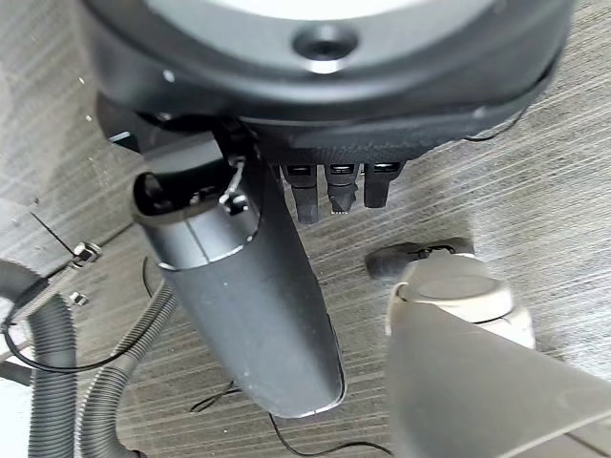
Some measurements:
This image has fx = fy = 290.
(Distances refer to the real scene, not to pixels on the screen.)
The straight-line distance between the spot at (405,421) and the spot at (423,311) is 0.095 m.
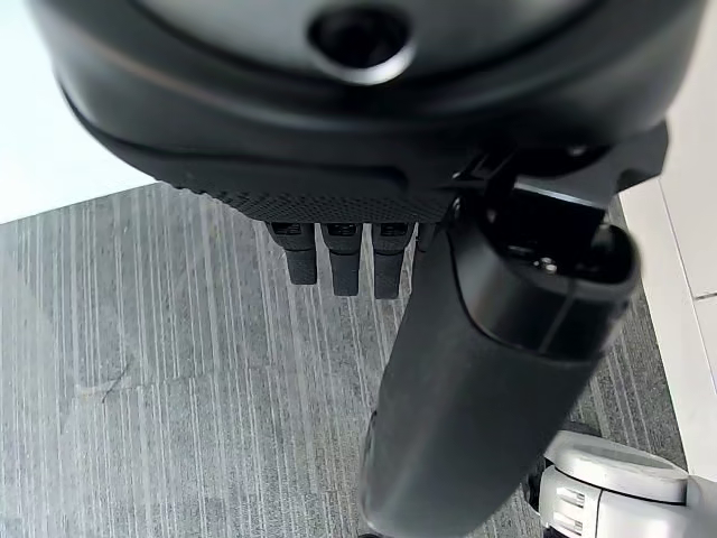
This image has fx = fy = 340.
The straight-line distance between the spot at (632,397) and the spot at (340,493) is 0.456 m.
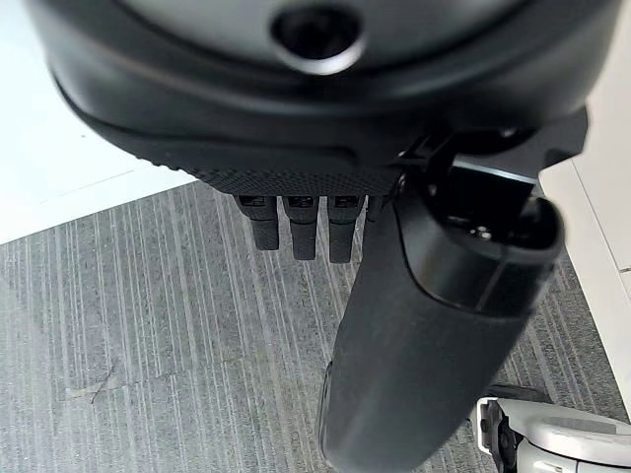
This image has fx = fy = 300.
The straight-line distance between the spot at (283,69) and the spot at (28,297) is 0.930 m.
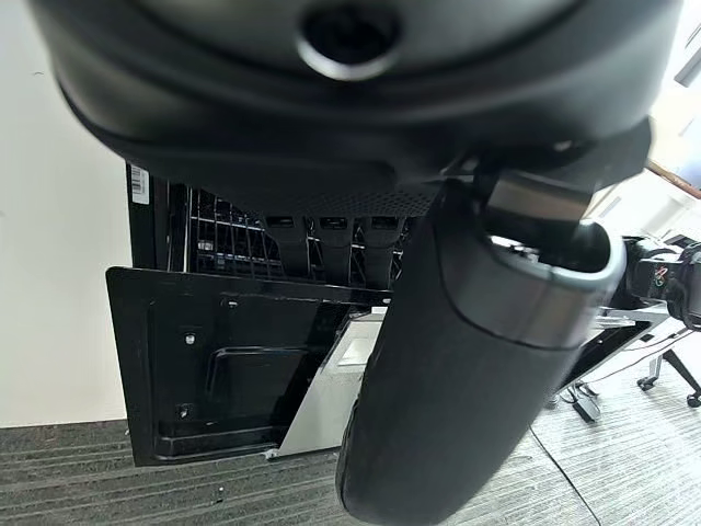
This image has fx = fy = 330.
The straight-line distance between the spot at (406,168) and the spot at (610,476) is 1.334 m.
